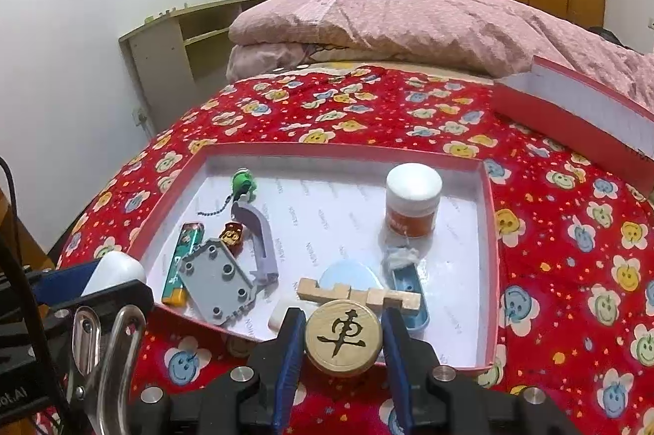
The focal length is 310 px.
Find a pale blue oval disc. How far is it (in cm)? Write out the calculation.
Location: (345, 275)
Edges: (323, 272), (376, 274)
Apparent span = √((376 − 323)² + (274 − 272)²) = 53 px
Physical span ≈ 3.6 cm
Distance = focal length × physical span ÷ apparent span = 310 × 3.6 ÷ 53 = 21.1 cm
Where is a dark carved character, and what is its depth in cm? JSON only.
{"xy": [343, 337], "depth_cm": 11.2}
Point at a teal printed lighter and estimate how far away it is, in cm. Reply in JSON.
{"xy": [174, 276], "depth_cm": 22.1}
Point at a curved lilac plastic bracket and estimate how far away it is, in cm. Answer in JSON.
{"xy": [259, 243], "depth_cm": 22.9}
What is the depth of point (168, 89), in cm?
117.6
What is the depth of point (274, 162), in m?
0.291
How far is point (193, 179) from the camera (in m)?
0.288
